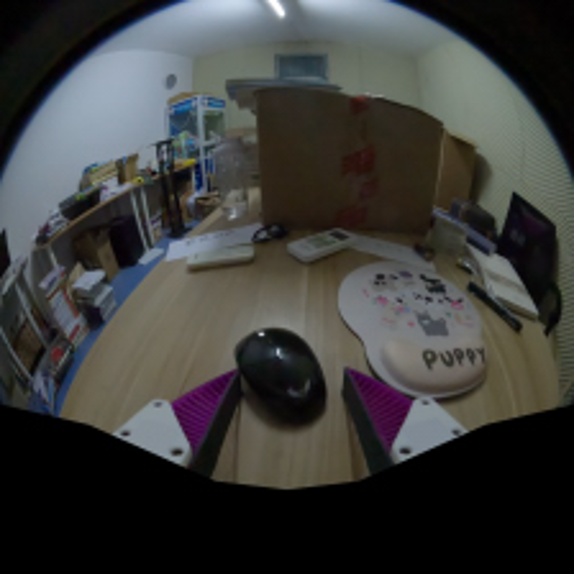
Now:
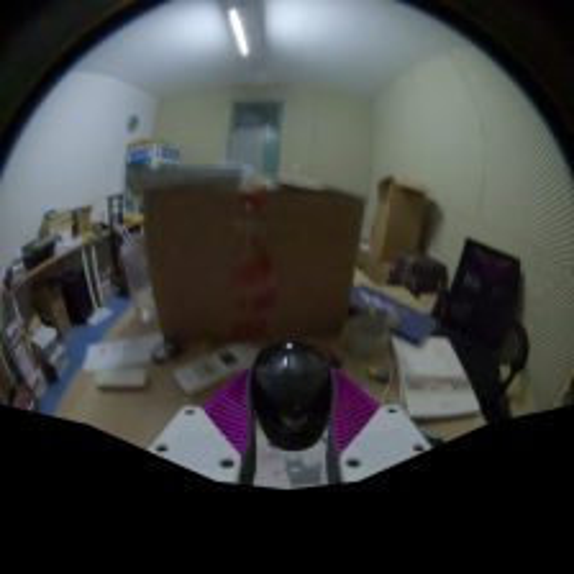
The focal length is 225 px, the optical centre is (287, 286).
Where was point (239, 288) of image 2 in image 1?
[348, 174]
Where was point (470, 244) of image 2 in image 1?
[516, 199]
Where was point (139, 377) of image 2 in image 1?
[247, 251]
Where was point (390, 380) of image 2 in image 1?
[474, 272]
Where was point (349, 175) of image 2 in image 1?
hidden
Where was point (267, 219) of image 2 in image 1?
[373, 119]
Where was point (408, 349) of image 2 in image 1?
[482, 255]
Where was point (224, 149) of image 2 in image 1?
hidden
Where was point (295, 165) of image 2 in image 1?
hidden
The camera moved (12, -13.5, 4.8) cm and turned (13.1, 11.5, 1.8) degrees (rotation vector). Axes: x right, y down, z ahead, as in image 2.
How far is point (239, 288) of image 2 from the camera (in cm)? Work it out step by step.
Same point in image 1: (348, 174)
Lens distortion: too large to triangulate
Depth by eye ≈ 41.5 cm
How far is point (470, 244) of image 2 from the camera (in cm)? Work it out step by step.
Same point in image 1: (516, 199)
Lens distortion: too large to triangulate
Depth by eye ≈ 93.7 cm
